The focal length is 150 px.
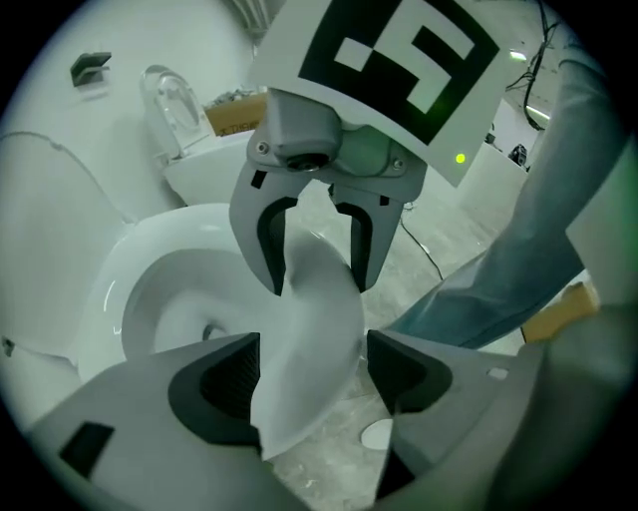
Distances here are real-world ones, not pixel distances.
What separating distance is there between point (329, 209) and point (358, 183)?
2.494ft

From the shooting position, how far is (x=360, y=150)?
85 millimetres

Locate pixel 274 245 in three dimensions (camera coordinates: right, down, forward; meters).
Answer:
(-0.040, -0.009, 0.131)

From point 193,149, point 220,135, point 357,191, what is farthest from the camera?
point 220,135

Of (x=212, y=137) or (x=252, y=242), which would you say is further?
(x=212, y=137)

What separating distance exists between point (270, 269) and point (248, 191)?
69 millimetres

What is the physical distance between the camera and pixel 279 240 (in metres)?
0.139

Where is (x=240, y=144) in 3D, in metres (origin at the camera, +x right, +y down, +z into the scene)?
(-0.336, -0.479, 0.516)

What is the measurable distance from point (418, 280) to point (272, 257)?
2.311 ft

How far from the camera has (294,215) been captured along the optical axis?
0.815 meters

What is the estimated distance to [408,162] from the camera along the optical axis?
0.091m

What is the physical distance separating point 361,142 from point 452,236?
1.016m

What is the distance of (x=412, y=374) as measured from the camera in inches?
1.38

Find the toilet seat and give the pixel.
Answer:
(307, 340)

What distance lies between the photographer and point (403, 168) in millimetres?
92

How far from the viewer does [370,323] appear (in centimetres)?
52.8

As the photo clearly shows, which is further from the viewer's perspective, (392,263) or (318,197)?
(318,197)

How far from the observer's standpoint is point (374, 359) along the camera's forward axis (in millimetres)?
61
